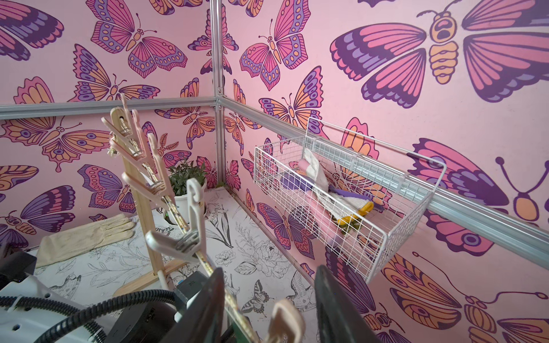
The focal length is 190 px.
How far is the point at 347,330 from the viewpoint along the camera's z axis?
0.197 feet

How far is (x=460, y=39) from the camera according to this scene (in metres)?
0.264

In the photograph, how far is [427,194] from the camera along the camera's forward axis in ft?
0.915

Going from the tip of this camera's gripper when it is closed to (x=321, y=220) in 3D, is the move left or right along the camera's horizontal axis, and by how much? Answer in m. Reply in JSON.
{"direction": "right", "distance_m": 0.081}

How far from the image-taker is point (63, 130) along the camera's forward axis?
589 millimetres

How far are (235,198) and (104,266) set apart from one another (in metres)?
0.493

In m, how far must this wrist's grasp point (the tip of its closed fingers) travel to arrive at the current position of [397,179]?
0.326

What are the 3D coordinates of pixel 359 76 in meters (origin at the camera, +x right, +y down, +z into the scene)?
(0.178, -0.168, 0.379)

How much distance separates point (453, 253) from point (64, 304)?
57.5 cm

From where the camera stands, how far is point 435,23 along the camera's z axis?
0.921 feet

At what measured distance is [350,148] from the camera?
1.397 feet

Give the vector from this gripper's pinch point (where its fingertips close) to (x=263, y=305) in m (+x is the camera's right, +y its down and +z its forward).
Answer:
(-0.018, 0.297, 0.430)

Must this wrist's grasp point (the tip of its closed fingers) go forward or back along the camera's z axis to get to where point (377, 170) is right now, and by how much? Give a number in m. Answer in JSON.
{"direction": "forward", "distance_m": 0.258}

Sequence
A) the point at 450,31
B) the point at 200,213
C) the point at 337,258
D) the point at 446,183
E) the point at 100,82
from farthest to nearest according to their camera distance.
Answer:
1. the point at 100,82
2. the point at 337,258
3. the point at 446,183
4. the point at 450,31
5. the point at 200,213

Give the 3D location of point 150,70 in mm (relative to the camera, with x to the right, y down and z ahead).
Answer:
(-411, -314, 665)

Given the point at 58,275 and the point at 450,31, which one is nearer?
the point at 450,31

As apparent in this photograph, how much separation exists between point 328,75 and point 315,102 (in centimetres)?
6.4

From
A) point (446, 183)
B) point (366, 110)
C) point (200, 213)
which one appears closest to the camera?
point (200, 213)

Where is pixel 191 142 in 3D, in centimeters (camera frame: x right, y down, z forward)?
(-34.6, -10.6, 85.2)

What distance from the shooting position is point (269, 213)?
745 millimetres

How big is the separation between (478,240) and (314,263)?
393mm

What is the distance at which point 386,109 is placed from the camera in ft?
1.166

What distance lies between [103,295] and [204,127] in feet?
2.025

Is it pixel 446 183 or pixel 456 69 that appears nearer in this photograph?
pixel 456 69

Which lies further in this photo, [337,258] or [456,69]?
[337,258]

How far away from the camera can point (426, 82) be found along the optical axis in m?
0.302

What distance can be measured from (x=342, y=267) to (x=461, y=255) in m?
0.259
